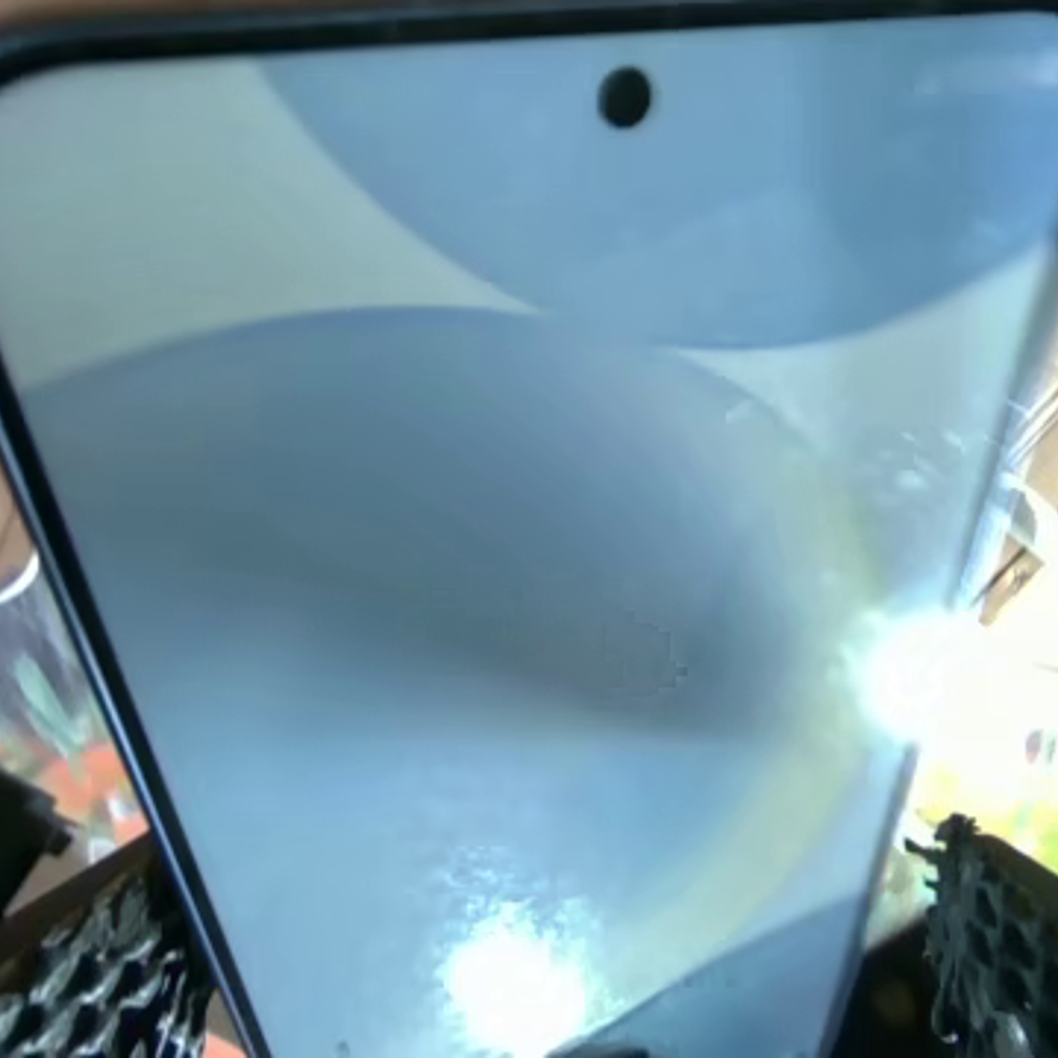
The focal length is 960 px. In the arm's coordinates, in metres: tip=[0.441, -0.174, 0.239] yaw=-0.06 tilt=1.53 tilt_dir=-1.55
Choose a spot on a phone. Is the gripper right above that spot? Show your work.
Phone: at (498, 321)
Spot straight below the gripper: (578, 869)
Error right in the picture ≈ 0.044 m (measured in the arm's xy plane; from this camera angle, the point appears left of the landing spot)
Error up in the picture ≈ 0.012 m
Picture right, in the arm's axes = (cos(yaw), sin(yaw)) = (cos(-0.06), sin(-0.06)) = (0.998, -0.060)
Picture up, in the arm's axes = (-sin(yaw), cos(yaw)) = (0.060, 0.998)
Move = error right × picture right + error up × picture up = 0.044 × (0.998, -0.060) + 0.012 × (0.060, 0.998) = (0.045, 0.009) m
Target = tip + move = (0.441, -0.174) + (0.045, 0.009) = (0.486, -0.165) m
Length of the move = √(0.045² + 0.009²) = 0.046 m
Lined up (within 0.02 m)? 0.046 ≥ 0.02, so no
